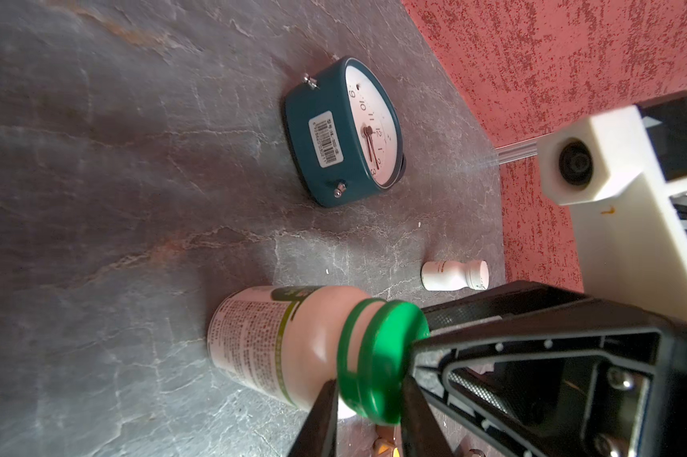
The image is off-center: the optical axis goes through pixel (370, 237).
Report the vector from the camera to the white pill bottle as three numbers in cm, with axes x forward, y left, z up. (10.8, 3.2, -3.7)
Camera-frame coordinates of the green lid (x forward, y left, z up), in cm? (8.6, 0.0, -4.4)
